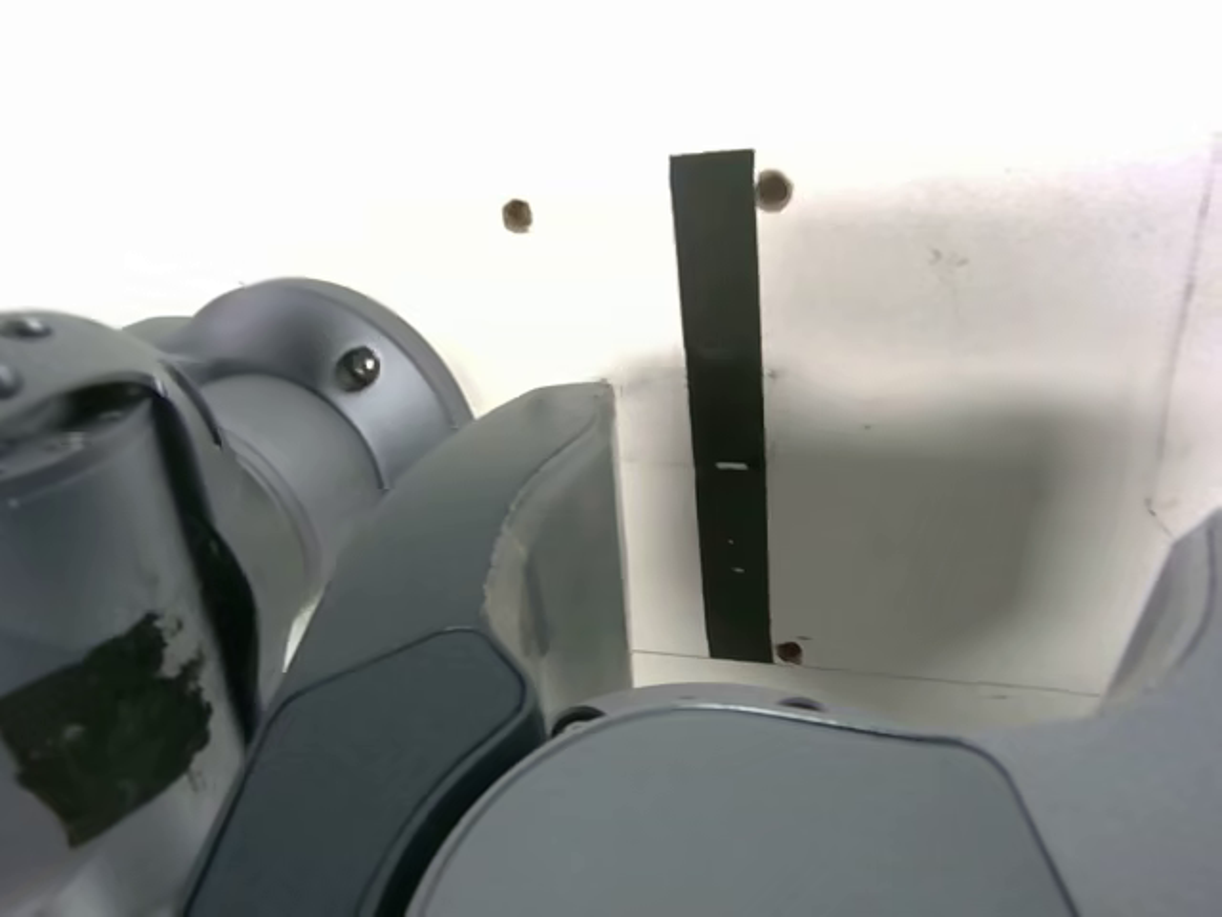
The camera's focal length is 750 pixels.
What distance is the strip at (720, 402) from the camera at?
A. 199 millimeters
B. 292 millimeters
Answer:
A
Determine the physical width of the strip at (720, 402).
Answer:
19 millimeters
